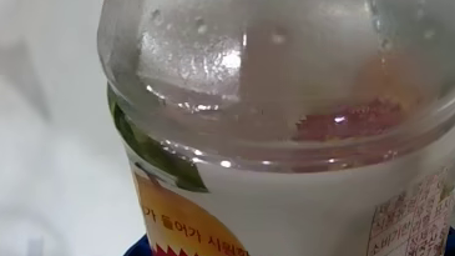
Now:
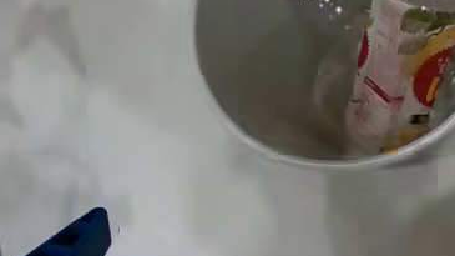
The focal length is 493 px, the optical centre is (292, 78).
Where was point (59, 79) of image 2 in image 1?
[19, 125]
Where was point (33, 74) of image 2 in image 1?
out of view
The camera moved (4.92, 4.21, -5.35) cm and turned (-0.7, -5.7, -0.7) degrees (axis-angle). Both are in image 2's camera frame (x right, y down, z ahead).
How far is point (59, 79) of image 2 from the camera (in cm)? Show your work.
Same point in image 1: (19, 125)
Lens distortion: small
Corrected for the turn = (19, 125) rotated by (0.7, 5.7, 0.7) degrees = (80, 114)
Parallax in y = 114 − 79 = 35 px
Pixels from centre = 114 − 78 = 36 px
Depth = (focal length × move down − pixels from centre × move ahead) / parallax = (493 × 4.21 − 36 × (-5.35)) / 35 = (2075.53 − (-192.6)) / 35 = 2268.13 / 35 = 64.8 cm
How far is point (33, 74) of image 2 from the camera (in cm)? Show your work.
Same point in image 1: out of view, so can't triangulate
Depth by eye ≈ 65.7 cm
